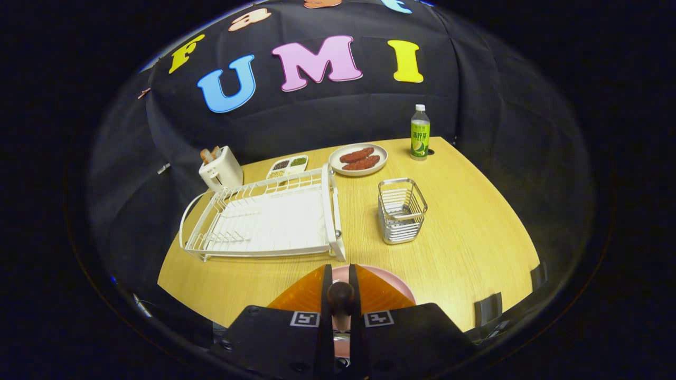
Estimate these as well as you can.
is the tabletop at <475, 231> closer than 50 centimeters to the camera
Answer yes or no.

Yes

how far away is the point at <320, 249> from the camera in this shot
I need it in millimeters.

I'd say 281 millimeters.

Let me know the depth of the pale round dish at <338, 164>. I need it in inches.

The pale round dish at <338, 164> sits about 22.0 inches away.

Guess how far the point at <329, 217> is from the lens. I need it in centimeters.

Approximately 26.1 centimeters.

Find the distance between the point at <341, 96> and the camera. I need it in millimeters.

Maybe 599 millimeters.

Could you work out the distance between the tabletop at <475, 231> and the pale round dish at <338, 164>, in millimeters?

They're about 455 millimeters apart.

